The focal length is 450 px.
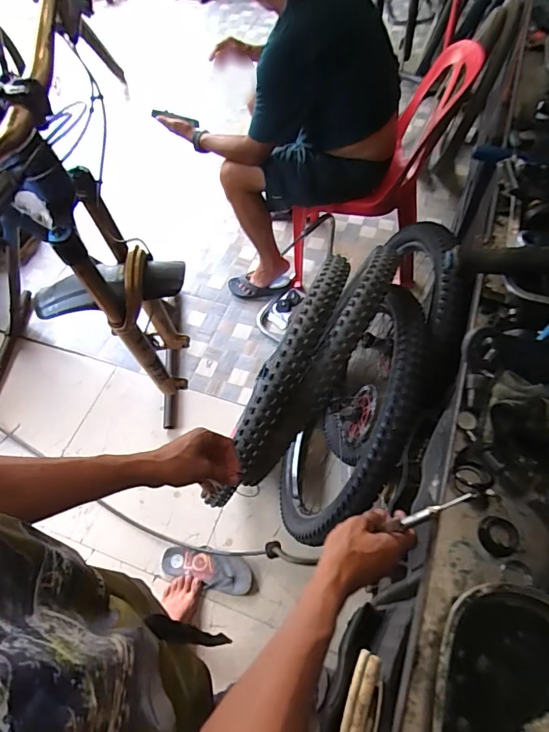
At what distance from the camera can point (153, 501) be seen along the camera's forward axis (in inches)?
56.43

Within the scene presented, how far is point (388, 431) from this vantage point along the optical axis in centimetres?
85.5

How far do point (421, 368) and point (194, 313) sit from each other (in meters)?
1.158

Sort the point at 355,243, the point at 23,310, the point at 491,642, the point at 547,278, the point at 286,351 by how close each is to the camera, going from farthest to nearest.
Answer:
the point at 355,243 > the point at 23,310 > the point at 286,351 > the point at 547,278 > the point at 491,642

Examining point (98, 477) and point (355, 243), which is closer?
point (98, 477)

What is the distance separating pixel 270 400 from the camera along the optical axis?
869 millimetres

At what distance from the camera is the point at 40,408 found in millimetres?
1698

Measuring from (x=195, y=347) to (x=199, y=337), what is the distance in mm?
43

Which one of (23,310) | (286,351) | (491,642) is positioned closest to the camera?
(491,642)

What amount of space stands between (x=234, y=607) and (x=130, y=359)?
982 mm

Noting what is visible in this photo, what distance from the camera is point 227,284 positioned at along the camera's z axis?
1.880 metres

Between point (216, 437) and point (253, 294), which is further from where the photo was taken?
point (253, 294)

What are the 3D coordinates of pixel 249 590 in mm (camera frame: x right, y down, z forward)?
(-72, 650, 1295)

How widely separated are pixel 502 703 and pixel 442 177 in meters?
2.183

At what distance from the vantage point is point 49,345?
1787mm

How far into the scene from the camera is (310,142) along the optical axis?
1.360m

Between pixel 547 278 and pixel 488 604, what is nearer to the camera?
pixel 488 604

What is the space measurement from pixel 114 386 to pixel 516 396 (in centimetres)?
143.1

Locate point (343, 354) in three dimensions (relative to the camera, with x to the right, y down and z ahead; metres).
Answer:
(0.137, -0.022, 0.884)

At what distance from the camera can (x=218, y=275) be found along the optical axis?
6.265 feet

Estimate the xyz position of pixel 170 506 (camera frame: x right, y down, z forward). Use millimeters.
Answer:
(-332, 449, 1426)

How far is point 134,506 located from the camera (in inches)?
56.09

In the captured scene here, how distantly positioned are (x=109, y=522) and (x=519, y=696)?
4.055 ft
